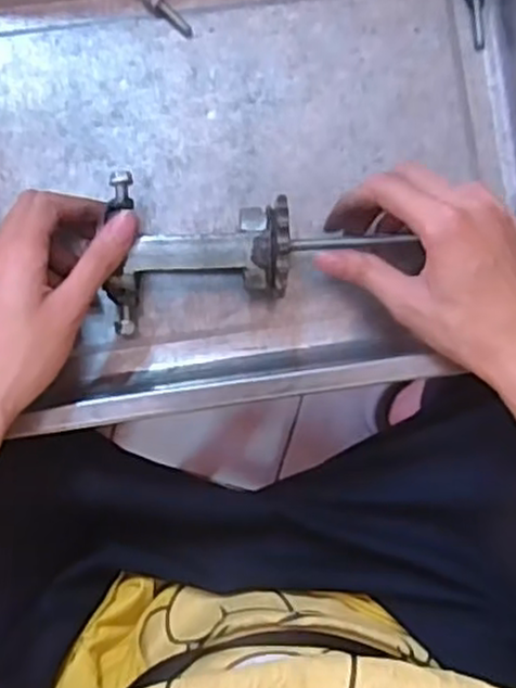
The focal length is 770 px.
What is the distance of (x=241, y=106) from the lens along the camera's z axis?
0.490 meters

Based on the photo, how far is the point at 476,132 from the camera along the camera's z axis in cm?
49.7

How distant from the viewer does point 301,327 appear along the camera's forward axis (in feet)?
1.584

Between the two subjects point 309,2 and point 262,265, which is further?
point 309,2

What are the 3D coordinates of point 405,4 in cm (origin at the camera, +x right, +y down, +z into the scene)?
(9.3, -21.6, 50.1)

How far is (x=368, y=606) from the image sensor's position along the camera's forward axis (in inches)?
19.37

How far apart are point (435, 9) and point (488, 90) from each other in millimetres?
63

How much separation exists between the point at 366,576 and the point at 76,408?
8.61 inches

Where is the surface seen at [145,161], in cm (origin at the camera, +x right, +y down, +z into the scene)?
(-7.1, -11.4, 48.2)

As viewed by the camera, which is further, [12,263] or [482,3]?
[482,3]

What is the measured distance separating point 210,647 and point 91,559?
0.305 feet

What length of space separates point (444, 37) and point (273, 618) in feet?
1.240

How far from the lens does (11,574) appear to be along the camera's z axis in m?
0.460

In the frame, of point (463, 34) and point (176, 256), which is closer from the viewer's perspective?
point (176, 256)

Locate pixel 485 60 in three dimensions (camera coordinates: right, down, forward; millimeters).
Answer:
(142, -178, 496)

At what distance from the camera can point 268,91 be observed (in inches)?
19.33

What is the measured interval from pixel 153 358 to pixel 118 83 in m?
0.175

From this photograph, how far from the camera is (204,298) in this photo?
47.9 centimetres

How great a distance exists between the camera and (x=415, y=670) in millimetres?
396

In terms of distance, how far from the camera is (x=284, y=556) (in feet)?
1.668

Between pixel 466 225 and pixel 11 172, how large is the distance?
0.904 ft
